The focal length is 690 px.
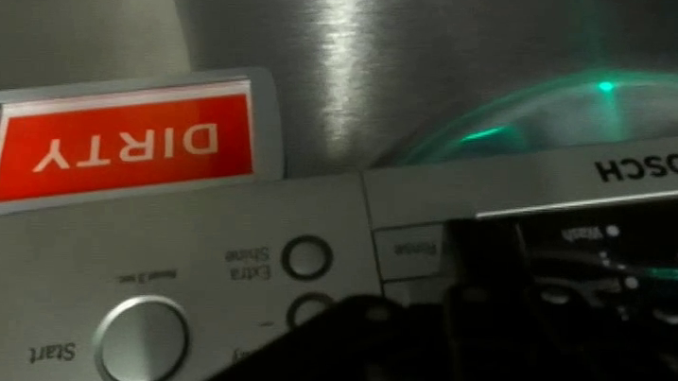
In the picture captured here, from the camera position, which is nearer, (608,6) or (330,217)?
(330,217)

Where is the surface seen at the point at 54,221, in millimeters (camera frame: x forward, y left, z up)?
(188, 77, -8)

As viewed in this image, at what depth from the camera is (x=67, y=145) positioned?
213 millimetres

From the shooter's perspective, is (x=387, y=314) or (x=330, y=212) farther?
(x=330, y=212)

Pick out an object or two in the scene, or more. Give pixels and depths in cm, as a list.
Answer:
- smaller Extra Shine button (305, 259): 17.8 cm
- rectangular Rinse button (408, 250): 17.9 cm
- round Start button (142, 343): 16.7 cm
- red DIRTY sign (118, 147): 21.3 cm

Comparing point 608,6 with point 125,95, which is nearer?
point 125,95

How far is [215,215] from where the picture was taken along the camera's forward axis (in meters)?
0.187

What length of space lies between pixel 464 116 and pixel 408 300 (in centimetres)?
8.1

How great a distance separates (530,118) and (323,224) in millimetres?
88

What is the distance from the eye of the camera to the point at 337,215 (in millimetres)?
185

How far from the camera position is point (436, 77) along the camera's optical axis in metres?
0.242

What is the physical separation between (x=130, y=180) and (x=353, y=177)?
0.066 metres

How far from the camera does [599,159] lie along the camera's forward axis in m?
0.195

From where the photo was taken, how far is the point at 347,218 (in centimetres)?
18.5

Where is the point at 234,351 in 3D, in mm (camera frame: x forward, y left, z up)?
(166, 25, -38)

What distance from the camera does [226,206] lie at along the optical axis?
18.8cm

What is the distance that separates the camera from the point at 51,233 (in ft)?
0.610

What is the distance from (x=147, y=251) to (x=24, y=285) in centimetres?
3.2
